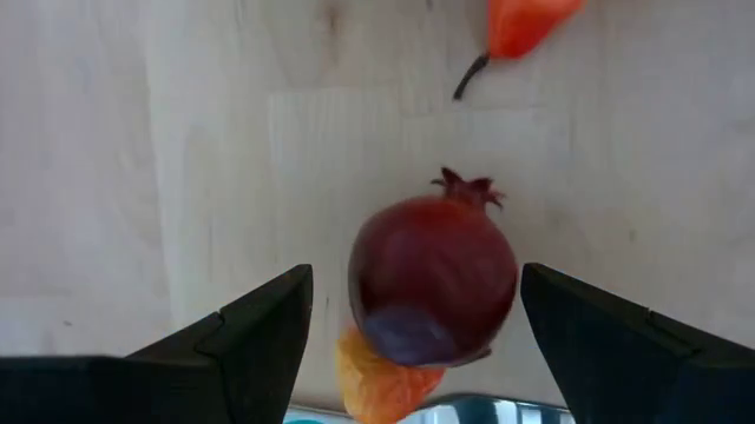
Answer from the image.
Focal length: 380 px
From the image, the width of the dark red pomegranate at (433, 270) is estimated at 4.3cm.
